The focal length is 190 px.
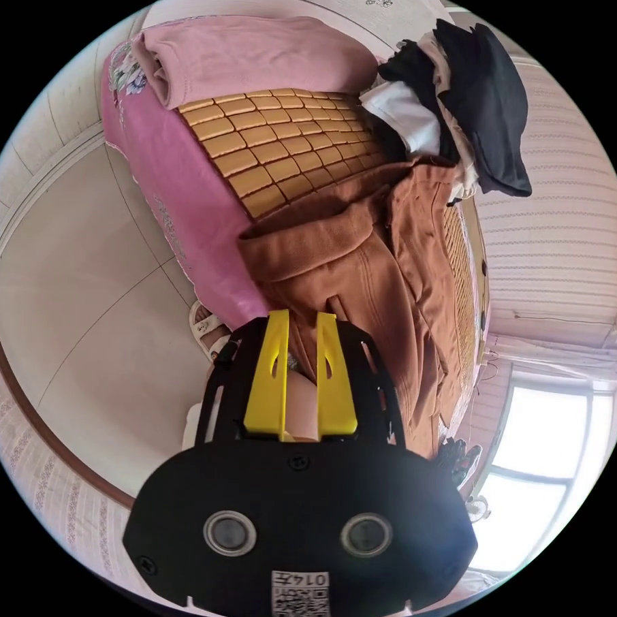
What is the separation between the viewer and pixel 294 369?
0.19 meters

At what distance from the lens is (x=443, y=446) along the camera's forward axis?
640 mm

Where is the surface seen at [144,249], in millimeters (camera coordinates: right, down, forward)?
(-488, -177, 427)

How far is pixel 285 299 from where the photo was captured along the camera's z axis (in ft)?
0.48

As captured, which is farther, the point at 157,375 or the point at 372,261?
the point at 157,375

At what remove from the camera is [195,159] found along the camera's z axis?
0.370 feet

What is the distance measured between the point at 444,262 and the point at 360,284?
329mm

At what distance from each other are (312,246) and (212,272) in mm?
99

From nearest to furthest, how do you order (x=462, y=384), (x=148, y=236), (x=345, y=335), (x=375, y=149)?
(x=345, y=335) → (x=375, y=149) → (x=148, y=236) → (x=462, y=384)

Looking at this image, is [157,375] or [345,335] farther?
[157,375]

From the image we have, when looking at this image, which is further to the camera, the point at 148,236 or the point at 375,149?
the point at 148,236

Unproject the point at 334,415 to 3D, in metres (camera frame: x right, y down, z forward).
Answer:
(0.009, 0.039, 0.063)

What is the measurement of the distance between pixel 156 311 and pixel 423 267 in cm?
66.7

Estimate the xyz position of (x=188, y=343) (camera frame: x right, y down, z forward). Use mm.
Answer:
(-369, 107, 518)

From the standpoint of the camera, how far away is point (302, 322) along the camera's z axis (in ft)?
0.52

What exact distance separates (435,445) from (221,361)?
2.878ft

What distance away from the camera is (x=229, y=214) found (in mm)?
137

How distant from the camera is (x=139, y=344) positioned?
0.43 meters

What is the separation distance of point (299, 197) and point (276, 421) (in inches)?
6.96

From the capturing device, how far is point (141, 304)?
43.6 cm

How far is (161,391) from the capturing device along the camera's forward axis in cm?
46.4

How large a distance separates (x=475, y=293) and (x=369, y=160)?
37.92 inches

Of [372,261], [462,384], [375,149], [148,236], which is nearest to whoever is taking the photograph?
[372,261]
